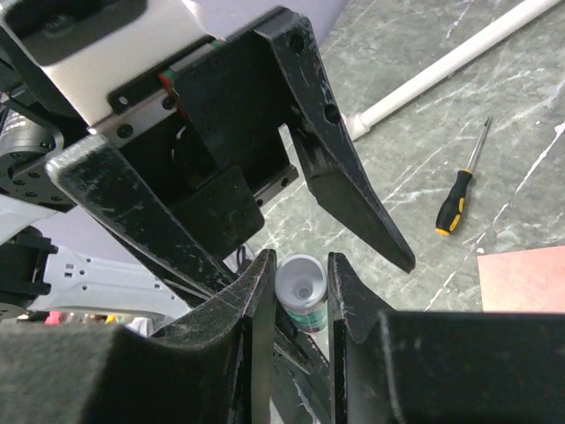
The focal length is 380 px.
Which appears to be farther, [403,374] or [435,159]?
[435,159]

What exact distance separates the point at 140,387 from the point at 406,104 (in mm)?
589

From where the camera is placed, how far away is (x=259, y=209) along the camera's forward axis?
202mm

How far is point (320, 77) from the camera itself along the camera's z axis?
164 millimetres

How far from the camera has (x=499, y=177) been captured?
1.421 feet

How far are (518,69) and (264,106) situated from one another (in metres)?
0.43

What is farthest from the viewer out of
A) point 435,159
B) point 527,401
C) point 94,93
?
point 435,159

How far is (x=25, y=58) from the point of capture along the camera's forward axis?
187 millimetres

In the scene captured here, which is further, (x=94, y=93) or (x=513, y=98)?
(x=513, y=98)

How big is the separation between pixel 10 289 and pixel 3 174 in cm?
22.8

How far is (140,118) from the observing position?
0.506 feet

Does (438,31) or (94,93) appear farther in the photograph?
(438,31)

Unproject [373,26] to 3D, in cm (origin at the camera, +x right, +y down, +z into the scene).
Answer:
(16.4, -33.1, 66.9)

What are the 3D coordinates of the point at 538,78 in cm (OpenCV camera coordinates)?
(30.8, -16.1, 42.8)

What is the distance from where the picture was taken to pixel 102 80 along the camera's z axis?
0.14 metres

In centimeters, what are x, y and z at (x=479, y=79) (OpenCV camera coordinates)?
(26.4, -17.8, 48.5)

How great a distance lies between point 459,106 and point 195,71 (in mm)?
454

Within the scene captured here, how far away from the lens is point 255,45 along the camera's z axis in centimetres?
15.7

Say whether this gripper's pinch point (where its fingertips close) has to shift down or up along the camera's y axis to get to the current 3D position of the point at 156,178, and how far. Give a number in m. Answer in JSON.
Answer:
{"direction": "up", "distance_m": 0.032}

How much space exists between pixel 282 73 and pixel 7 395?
14.5 centimetres

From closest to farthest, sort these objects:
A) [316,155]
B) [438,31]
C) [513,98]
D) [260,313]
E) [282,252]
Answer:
[260,313], [316,155], [513,98], [438,31], [282,252]

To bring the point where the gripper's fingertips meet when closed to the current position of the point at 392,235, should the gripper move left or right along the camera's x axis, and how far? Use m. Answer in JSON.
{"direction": "right", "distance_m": 0.041}

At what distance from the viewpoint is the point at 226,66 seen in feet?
0.51

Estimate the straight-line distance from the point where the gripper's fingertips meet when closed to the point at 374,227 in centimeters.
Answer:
4.6

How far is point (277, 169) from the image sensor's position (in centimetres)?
20.8

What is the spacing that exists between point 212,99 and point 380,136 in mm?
473

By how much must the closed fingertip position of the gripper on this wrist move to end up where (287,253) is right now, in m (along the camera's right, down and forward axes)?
(0.001, 0.056, 0.528)
